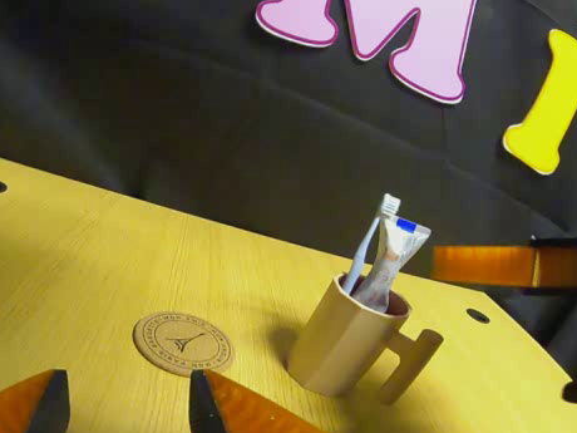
How big is the depth gap between the spot at pixel (218, 0) and the spot at pixel (75, 269) (cm)? Round it. Spell it out.
Answer: Eleven centimetres.
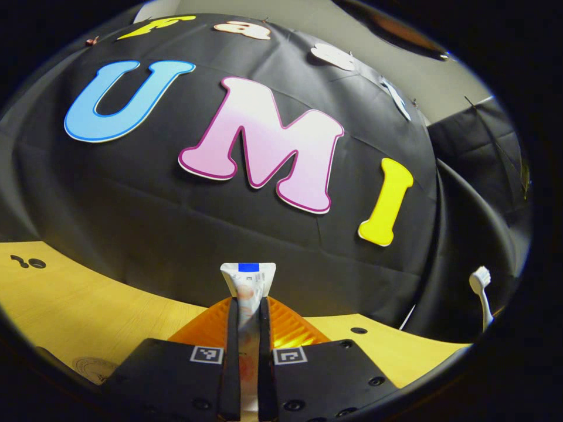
How big is the depth gap between the spot at pixel (339, 289) and the spot at pixel (300, 346) (cm)? Round it. Spell it out.
Answer: Thirty-nine centimetres.
